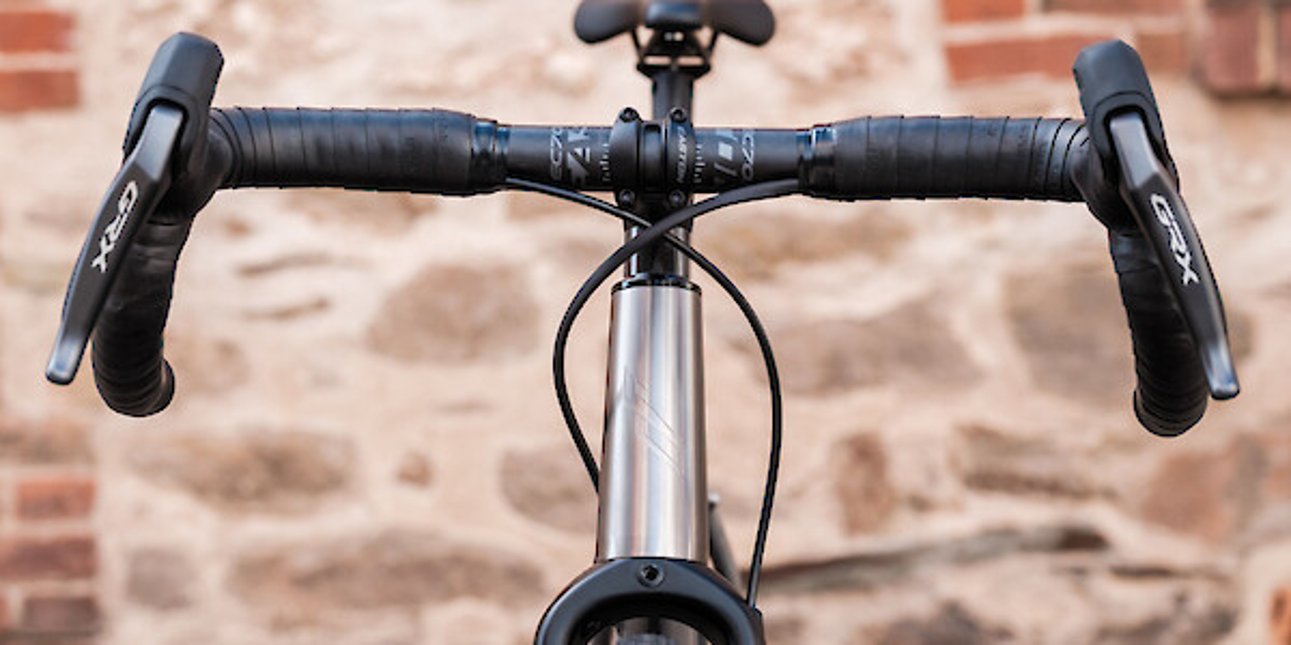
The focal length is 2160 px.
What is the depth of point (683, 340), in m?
1.033
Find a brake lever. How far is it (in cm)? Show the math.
Position in the image: (1154, 196)
Opposite edges: (1094, 46), (1231, 394)
Apparent size = sqrt((1231 - 1094)^2 + (394 - 46)^2) = 374 px
Physical size ≈ 15.5 cm
Distance = focal length * physical size / apparent size = 2160 * 15.5 / 374 = 89.5 cm
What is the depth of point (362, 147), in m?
1.038
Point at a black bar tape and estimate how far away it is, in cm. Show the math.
Position in the image: (358, 149)
Opposite edges: (211, 123), (495, 153)
Apparent size = sqrt((495 - 211)^2 + (153 - 123)^2) = 286 px
Physical size ≈ 13.7 cm
Distance = focal length * physical size / apparent size = 2160 * 13.7 / 286 = 103.5 cm
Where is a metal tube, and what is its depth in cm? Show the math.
Position in the image: (655, 426)
Opposite edges: (653, 555), (657, 280)
Apparent size = sqrt((657 - 653)^2 + (555 - 280)^2) = 275 px
Physical size ≈ 12.9 cm
Distance = focal length * physical size / apparent size = 2160 * 12.9 / 275 = 101.3 cm
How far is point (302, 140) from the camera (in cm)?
103.3
